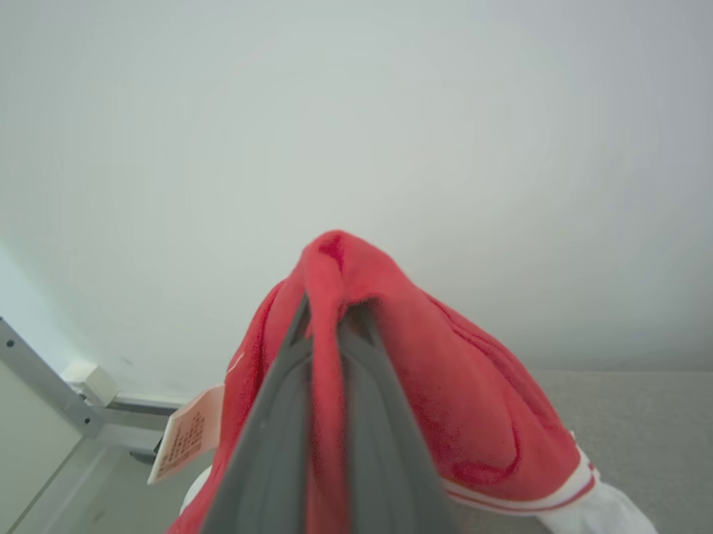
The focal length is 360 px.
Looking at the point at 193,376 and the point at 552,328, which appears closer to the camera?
the point at 552,328

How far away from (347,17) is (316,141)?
0.110 meters

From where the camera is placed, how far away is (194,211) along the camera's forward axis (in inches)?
17.25

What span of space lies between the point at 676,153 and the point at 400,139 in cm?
23.8

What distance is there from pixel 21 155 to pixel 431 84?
0.531 metres

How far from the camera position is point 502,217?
378mm

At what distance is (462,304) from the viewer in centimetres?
43.6

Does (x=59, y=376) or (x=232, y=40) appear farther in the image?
(x=59, y=376)

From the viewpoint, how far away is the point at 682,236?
0.357 metres

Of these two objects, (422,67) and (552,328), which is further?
(552,328)

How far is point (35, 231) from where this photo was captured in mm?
504

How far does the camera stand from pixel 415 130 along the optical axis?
0.353 metres

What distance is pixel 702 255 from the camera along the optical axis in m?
0.362

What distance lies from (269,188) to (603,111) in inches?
12.67

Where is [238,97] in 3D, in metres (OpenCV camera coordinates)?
(-0.121, -0.174, 0.363)

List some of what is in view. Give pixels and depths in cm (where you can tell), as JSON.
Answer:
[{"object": "red garment", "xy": [442, 385]}, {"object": "paper tag", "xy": [186, 434]}, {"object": "metal frame rail", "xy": [41, 379], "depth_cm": 60.5}]

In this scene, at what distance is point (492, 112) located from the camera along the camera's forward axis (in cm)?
33.4

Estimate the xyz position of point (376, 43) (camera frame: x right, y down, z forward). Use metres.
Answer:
(0.018, -0.197, 0.323)
